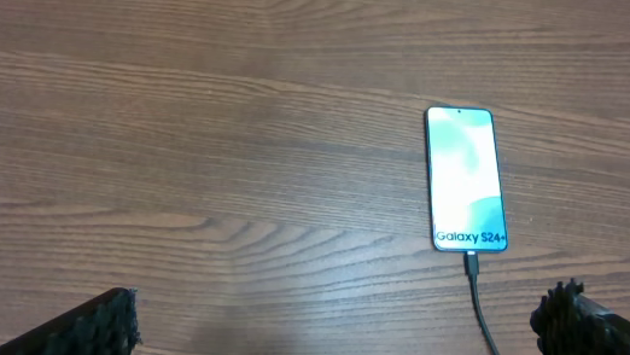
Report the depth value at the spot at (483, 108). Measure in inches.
approximately 17.1 in
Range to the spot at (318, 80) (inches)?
approximately 17.3 in
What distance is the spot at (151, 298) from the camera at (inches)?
approximately 14.2 in
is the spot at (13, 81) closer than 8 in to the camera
no
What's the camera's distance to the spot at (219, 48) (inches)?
approximately 17.6 in
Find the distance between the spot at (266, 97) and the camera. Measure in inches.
approximately 16.9 in
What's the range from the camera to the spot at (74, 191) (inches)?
approximately 15.3 in
